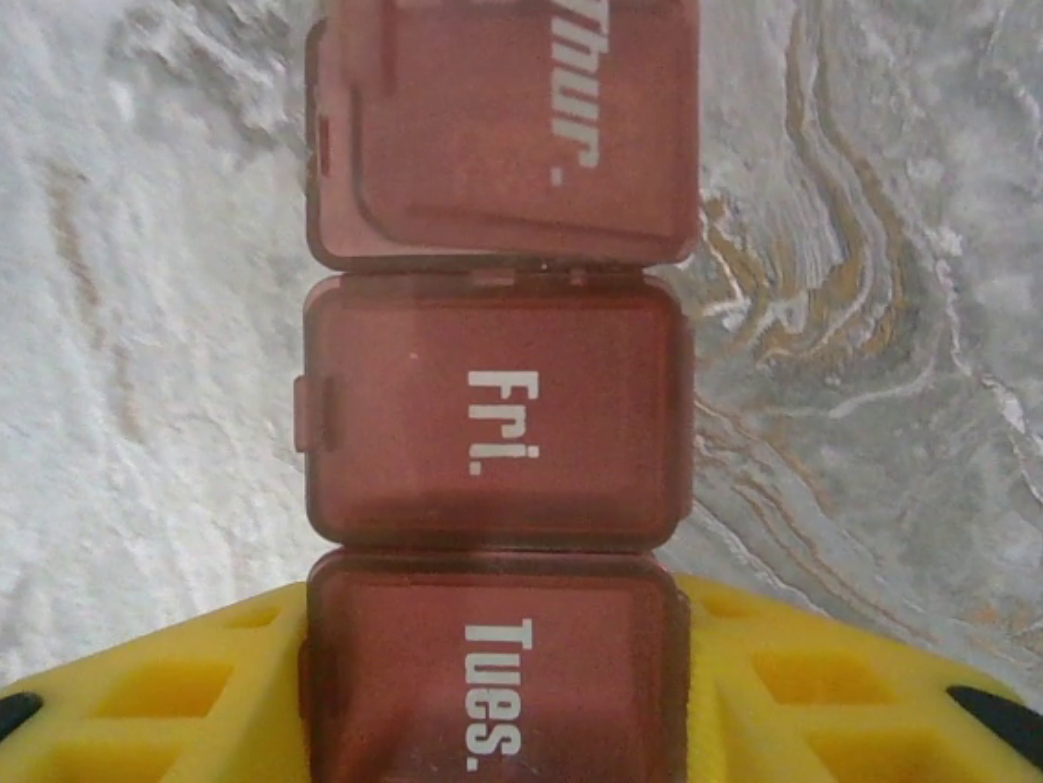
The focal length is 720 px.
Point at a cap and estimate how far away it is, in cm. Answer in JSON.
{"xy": [515, 667], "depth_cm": 7.2}
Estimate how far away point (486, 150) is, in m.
0.073
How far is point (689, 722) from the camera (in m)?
0.071
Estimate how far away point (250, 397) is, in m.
0.204
